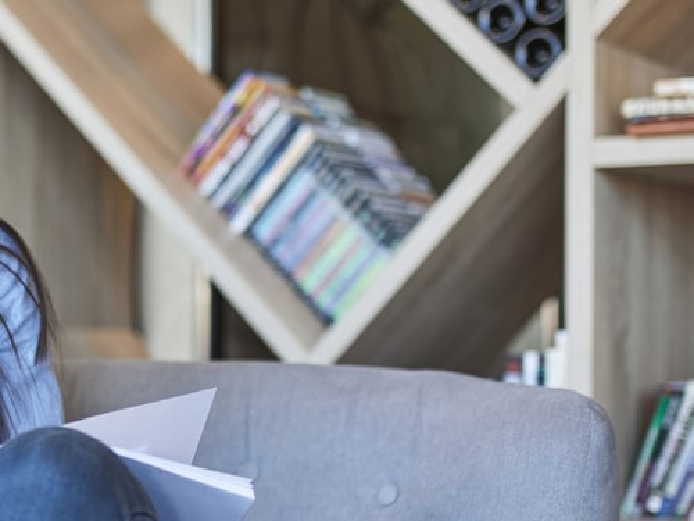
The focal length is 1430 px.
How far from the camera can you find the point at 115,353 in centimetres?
218

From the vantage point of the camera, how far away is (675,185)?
188cm

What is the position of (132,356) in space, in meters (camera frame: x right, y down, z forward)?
(-0.33, 0.15, 2.20)

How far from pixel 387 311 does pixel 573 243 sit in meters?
0.28

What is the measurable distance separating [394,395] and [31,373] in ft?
1.16

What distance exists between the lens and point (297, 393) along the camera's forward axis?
1441 mm

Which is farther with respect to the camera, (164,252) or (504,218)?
(164,252)

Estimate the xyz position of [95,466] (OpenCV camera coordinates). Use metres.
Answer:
(-0.17, 0.14, 0.95)

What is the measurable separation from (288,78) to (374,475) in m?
1.50

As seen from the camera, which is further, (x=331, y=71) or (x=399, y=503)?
(x=331, y=71)

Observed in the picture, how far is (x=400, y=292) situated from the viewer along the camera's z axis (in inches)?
71.7

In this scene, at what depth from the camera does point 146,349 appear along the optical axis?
2439mm

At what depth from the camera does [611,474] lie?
4.26ft

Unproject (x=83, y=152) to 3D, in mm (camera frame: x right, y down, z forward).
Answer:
(-412, -171, 2225)

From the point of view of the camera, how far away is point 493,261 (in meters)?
1.99

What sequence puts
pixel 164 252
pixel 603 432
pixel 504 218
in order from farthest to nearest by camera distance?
pixel 164 252 → pixel 504 218 → pixel 603 432

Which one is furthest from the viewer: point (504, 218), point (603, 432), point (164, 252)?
point (164, 252)

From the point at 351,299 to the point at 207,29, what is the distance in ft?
3.03

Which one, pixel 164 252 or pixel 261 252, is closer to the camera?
pixel 261 252

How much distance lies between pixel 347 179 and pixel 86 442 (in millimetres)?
990

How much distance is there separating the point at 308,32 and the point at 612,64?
3.70 ft

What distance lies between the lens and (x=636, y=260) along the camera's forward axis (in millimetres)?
1763

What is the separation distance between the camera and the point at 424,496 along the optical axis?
4.39ft
